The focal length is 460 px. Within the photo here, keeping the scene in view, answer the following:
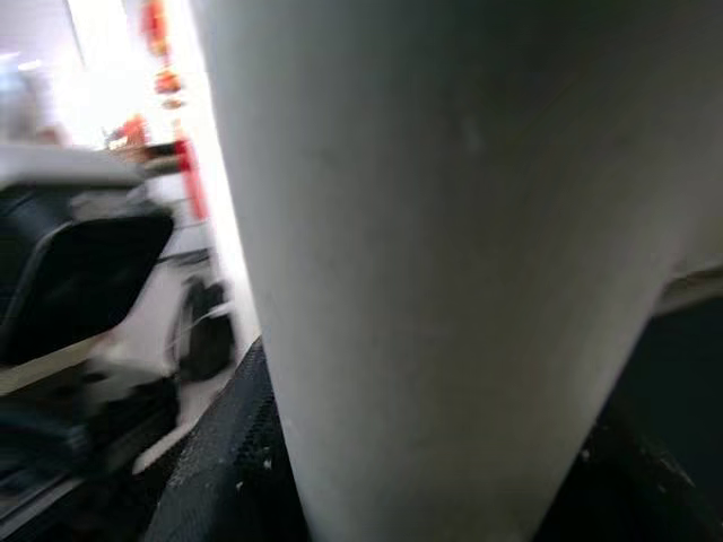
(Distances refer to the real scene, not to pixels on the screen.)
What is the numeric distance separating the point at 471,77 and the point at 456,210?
0.012 m

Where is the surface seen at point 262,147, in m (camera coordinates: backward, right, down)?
(-0.048, -0.011, -0.012)

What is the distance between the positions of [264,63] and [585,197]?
3.4 cm

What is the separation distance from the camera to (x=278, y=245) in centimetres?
5.3

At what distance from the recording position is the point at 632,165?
45mm

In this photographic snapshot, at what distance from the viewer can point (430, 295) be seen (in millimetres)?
49

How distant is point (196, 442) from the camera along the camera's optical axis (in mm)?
63

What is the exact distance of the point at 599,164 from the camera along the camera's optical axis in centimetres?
4.4

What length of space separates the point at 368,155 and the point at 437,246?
12 millimetres

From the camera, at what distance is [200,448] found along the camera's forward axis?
2.40 inches

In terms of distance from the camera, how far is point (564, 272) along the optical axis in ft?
0.157

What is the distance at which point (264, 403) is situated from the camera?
65mm

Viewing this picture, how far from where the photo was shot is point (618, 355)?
6.0 cm

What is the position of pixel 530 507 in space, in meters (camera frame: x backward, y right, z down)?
(-0.062, 0.023, 0.033)

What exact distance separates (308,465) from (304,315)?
2.1cm

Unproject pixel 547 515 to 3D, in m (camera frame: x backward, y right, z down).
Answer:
(-0.064, 0.026, 0.035)
